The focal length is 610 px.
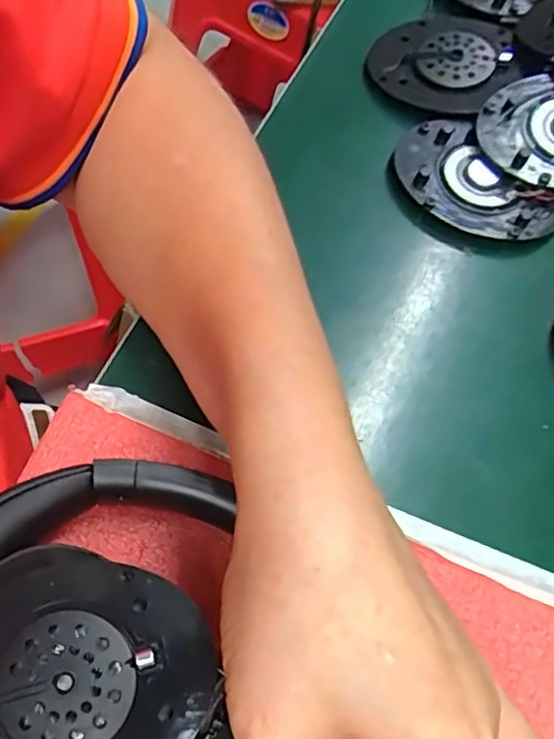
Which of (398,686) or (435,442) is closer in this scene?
(398,686)

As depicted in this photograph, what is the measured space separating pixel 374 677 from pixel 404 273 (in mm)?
213

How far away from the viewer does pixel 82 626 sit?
6.71 inches

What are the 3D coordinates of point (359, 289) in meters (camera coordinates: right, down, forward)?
(0.037, -0.035, 0.309)

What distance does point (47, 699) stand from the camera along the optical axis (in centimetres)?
15.9

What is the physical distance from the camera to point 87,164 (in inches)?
10.03

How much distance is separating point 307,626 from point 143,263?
153 millimetres

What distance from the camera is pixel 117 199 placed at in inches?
9.62

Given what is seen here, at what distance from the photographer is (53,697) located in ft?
0.523

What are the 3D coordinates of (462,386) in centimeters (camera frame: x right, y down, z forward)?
(8.1, 1.1, 28.8)

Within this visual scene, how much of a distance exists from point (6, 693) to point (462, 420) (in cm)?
21.2

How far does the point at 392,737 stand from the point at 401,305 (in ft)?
0.667

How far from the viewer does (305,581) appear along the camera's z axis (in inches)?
5.66

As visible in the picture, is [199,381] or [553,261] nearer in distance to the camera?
[199,381]

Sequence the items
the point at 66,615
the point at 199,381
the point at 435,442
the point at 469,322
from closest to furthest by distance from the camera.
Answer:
the point at 66,615, the point at 199,381, the point at 435,442, the point at 469,322

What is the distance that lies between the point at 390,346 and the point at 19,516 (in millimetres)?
177

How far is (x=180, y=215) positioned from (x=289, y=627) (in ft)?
0.479

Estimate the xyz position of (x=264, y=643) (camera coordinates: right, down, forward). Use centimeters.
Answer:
(-0.3, 6.8, 14.3)

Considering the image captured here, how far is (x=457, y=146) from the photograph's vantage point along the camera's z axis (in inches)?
13.33

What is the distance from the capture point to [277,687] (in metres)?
0.140

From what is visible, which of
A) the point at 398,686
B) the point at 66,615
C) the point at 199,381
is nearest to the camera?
the point at 398,686

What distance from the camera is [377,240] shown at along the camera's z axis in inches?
12.85

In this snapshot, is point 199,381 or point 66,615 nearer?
point 66,615
